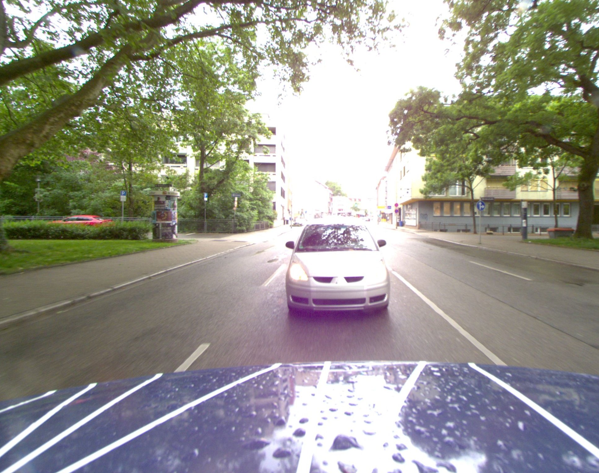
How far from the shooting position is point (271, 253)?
13.4 metres

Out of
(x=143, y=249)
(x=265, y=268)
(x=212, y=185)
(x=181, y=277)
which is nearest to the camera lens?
(x=181, y=277)

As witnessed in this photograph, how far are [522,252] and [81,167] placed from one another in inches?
1571

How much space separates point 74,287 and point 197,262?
4.13 metres

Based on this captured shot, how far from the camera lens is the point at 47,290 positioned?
22.8ft

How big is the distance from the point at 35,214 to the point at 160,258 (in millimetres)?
25046

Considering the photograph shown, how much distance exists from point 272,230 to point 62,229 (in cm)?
1760

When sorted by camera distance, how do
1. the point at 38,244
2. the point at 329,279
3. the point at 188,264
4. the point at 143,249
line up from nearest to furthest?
the point at 329,279 < the point at 188,264 < the point at 143,249 < the point at 38,244

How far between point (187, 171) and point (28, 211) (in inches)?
558

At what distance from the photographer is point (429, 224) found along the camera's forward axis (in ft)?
111

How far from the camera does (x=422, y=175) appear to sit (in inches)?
1282

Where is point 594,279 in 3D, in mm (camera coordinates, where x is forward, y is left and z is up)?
(7139, -8309, -1213)

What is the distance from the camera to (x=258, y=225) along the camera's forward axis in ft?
100

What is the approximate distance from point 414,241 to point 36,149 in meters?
18.9

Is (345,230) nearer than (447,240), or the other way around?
(345,230)

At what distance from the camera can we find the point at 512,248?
1383 centimetres

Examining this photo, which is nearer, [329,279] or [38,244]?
[329,279]

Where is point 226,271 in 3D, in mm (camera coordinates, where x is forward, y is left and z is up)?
(9347, 2253, -1091)

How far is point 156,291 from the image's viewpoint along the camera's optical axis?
7263 mm

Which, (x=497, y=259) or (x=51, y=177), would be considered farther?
(x=51, y=177)

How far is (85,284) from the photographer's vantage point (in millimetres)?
7612

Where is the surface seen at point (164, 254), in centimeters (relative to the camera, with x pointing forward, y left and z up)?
(1282, 570, -73)

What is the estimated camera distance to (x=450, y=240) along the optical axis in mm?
18936
